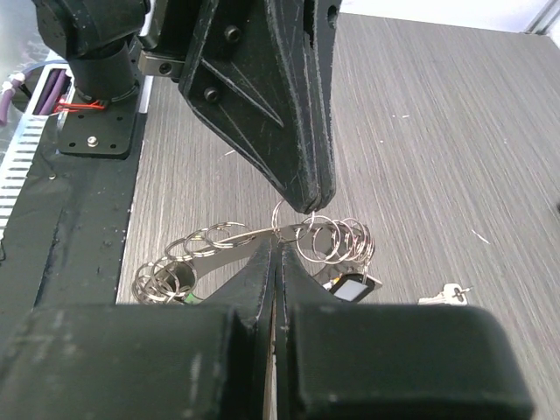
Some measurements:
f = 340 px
**Between pixel <250, 198> and pixel <144, 105>, how far is it?
A: 12.8 inches
B: 44.1 inches
C: 6.9 inches
D: 23.8 inches**
C

**Does pixel <223, 136> fall at a range of less than 3.1 inches from the camera?
A: Yes
B: No**
B

**Guess how far pixel <144, 105> is from the lens.
A: 39.8 inches
B: 63.2 inches
C: 25.1 inches
D: 15.8 inches**
D

**So how far is pixel <545, 183> from pixel <223, 136>?
A: 12.4 inches
B: 18.1 inches**
B

**How much distance separates the camera from pixel <326, 59>?
A: 10.5 inches
B: 5.7 inches**
B

**From this vantage point, how far off is pixel <11, 182>?
A: 12.8 inches
B: 26.5 inches
C: 55.1 inches**
A

**Tell me which of pixel <250, 198> and pixel <545, 183> sits nearer to the lens.
A: pixel <545, 183>
B: pixel <250, 198>**
B

